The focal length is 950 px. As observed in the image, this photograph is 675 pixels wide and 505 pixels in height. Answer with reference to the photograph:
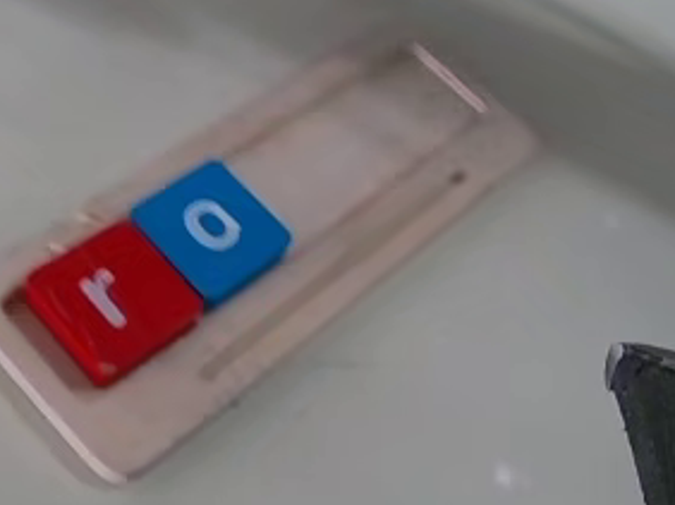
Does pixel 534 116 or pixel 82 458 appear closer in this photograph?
pixel 82 458

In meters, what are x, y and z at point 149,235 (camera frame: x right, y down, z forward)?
(-0.043, -0.004, 0.214)

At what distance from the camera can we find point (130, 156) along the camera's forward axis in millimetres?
226

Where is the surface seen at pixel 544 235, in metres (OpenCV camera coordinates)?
(0.055, -0.004, 0.266)

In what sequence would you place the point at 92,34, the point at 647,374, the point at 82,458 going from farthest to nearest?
the point at 92,34 → the point at 82,458 → the point at 647,374

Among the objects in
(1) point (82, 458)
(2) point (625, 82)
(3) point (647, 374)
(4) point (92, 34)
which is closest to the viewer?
(3) point (647, 374)

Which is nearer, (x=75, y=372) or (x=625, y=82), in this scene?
(x=75, y=372)

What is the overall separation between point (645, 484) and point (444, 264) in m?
0.149

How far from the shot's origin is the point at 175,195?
0.222 m

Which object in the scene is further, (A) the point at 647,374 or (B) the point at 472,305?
(B) the point at 472,305

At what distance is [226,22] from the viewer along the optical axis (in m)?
0.259

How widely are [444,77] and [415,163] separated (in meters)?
0.036

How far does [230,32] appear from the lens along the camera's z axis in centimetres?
25.8

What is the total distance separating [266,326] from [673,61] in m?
0.183

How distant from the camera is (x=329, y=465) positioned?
0.680 feet

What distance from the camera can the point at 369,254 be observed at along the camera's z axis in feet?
0.791

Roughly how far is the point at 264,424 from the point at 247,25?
115mm

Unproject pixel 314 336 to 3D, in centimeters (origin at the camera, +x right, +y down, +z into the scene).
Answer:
(-0.6, 2.0, 22.3)

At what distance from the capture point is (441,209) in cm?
25.7

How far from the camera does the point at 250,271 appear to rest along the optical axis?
222 mm

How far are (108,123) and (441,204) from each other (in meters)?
0.090

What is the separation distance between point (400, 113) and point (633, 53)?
9.6cm

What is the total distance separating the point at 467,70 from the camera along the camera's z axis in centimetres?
28.9
